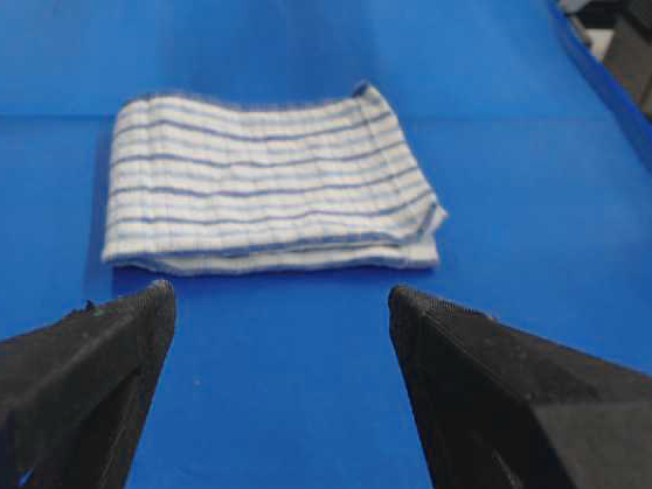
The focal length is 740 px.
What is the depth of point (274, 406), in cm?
33.7
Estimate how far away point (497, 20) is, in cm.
62.1
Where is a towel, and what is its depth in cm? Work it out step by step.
Position in the image: (269, 180)
Edges: (109, 187), (424, 176)
Span in the image = sqrt((424 - 109)**2 + (187 - 176)**2) = 315 px
Actual span ~ 18.2 cm
Depth = focal length * actual span / span in the image = 740 * 18.2 / 315 = 42.8 cm
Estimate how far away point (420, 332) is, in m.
0.137
